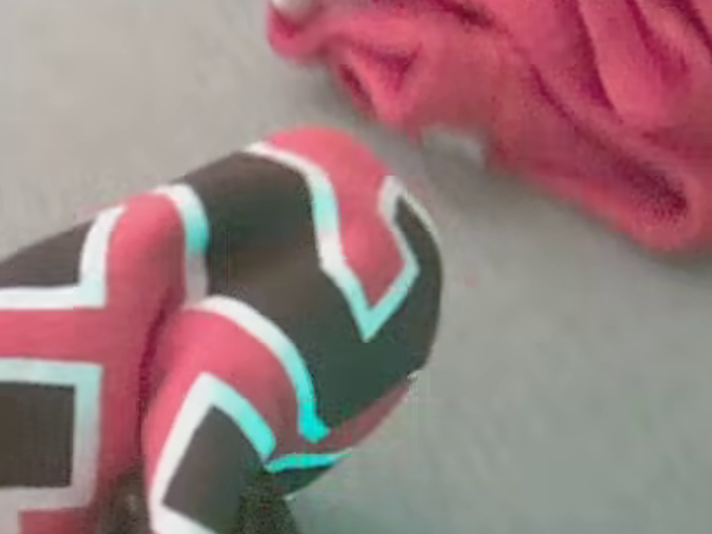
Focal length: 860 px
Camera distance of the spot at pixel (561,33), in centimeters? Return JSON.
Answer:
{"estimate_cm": 20.4}
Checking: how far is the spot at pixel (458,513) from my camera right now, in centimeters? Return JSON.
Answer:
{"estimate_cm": 15.4}
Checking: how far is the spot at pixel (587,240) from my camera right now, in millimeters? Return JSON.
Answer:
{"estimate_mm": 209}
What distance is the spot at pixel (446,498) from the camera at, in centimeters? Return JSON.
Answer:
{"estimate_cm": 15.7}
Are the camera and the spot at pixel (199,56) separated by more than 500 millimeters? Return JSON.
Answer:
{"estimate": false}
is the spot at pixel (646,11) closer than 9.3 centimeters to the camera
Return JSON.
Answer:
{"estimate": false}
